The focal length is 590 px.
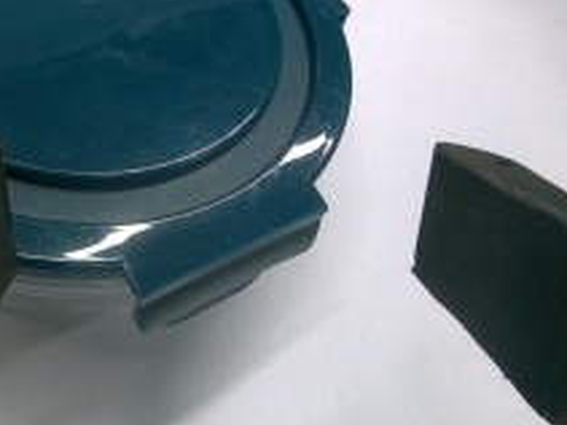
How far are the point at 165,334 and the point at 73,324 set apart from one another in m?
0.028

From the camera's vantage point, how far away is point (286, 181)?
0.136 metres

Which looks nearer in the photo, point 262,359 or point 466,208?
point 466,208

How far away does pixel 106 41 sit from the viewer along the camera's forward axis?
0.444 feet

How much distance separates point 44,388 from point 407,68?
8.35 inches

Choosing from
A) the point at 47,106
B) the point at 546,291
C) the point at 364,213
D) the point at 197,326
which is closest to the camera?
the point at 546,291

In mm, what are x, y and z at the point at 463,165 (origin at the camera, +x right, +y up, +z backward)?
(29, 8, -101)

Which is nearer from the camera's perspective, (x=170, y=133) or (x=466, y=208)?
(x=466, y=208)

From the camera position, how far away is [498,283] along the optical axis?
96 millimetres

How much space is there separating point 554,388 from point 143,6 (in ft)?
0.395

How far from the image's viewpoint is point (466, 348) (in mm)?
215

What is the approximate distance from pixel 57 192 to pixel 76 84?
0.090ft

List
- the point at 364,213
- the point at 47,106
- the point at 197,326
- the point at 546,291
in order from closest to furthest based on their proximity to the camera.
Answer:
1. the point at 546,291
2. the point at 47,106
3. the point at 197,326
4. the point at 364,213

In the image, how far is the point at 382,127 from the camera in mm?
256

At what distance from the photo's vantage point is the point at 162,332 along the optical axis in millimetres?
174

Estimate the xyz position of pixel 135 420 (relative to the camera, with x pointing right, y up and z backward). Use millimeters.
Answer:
(-41, -58, -158)

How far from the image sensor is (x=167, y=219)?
0.120 m

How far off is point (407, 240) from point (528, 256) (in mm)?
139

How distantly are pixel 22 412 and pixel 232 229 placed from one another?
0.080 metres

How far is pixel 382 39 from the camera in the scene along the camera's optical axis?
0.287 meters

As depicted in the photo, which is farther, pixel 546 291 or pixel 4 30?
pixel 4 30

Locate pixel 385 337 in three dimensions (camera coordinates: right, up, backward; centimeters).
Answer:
(3.2, -4.1, -20.4)

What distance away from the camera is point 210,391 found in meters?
0.171
